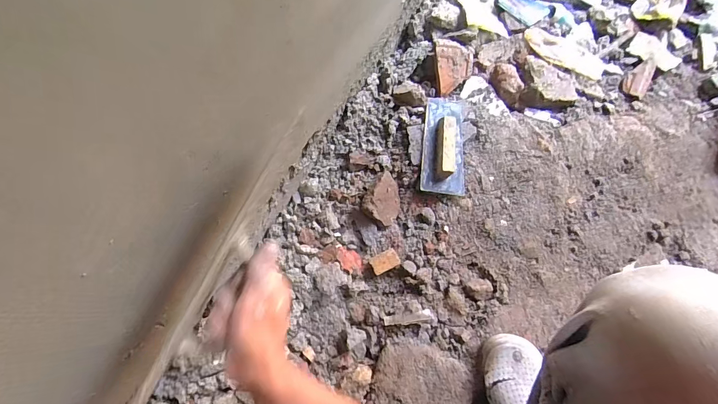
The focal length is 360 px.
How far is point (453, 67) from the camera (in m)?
0.713
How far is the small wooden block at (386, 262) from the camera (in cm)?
61.0
